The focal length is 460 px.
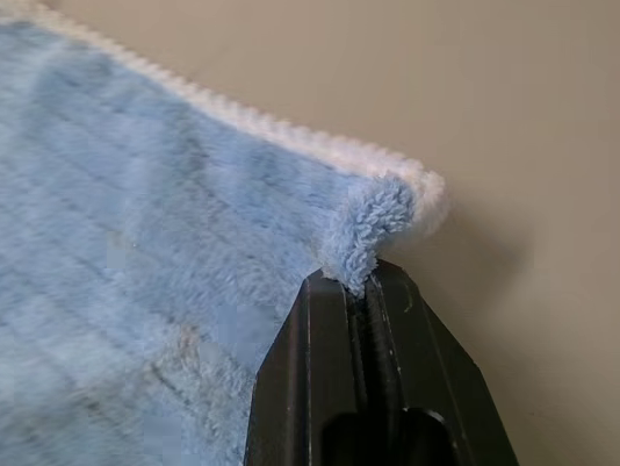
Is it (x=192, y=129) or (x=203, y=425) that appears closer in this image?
(x=203, y=425)

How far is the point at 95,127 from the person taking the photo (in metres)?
0.132

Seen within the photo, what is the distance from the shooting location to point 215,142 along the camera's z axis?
4.78 inches

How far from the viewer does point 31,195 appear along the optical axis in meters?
0.121

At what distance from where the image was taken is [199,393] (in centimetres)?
8.6

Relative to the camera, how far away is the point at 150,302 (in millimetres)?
99

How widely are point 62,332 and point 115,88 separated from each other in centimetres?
7.9

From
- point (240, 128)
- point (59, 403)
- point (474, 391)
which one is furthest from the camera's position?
point (240, 128)

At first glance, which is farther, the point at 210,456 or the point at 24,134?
the point at 24,134

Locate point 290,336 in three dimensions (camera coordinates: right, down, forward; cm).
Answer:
(-0.3, 1.6, 7.0)

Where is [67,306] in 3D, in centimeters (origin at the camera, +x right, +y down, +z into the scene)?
(-5.5, 1.7, 10.2)

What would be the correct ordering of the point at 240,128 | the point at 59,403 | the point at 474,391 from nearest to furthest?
1. the point at 474,391
2. the point at 59,403
3. the point at 240,128

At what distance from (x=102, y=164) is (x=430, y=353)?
0.100 meters

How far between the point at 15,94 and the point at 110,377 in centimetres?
10.5

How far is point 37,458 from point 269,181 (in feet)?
0.243

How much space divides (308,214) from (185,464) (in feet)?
0.184

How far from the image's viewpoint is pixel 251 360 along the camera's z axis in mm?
89

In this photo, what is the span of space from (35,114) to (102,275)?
67 millimetres

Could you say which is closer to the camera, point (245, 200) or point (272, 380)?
point (272, 380)

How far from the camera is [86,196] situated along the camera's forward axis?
11.8 cm

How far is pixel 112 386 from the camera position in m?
0.089

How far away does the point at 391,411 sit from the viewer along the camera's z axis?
0.195 feet

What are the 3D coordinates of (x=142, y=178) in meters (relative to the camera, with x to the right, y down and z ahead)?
(-0.043, -0.014, 0.117)
